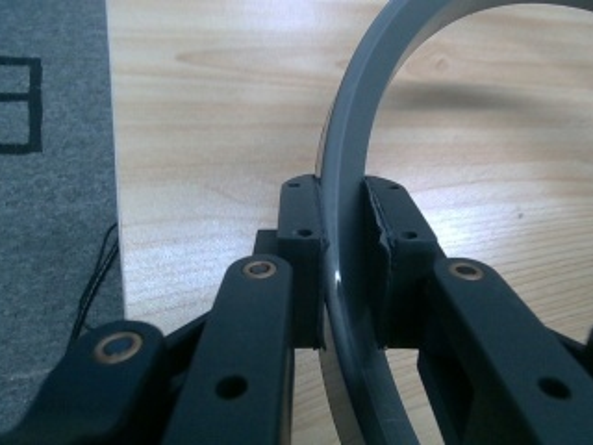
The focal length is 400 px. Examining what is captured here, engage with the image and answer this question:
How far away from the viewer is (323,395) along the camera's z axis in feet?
0.471

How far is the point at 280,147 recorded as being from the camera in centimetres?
17.7

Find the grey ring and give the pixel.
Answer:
(351, 177)

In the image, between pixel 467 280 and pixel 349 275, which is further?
pixel 349 275

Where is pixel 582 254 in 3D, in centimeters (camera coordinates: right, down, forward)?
(14.6, 1.7, 19.6)

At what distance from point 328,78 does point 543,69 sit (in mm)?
143

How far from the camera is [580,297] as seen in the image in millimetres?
188

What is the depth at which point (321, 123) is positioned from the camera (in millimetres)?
186

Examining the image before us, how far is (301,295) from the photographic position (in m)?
0.085

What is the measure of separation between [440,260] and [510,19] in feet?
0.787

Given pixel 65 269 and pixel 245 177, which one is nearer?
pixel 245 177

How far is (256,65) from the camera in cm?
18.9

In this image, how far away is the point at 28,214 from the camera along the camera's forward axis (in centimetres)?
74.1

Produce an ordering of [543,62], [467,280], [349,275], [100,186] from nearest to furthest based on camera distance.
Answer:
[467,280] → [349,275] → [543,62] → [100,186]

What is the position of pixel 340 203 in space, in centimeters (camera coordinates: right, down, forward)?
(1.1, -0.5, 10.0)

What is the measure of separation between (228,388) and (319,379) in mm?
99

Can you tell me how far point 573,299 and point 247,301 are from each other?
0.612ft

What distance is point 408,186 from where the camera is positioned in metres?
0.185
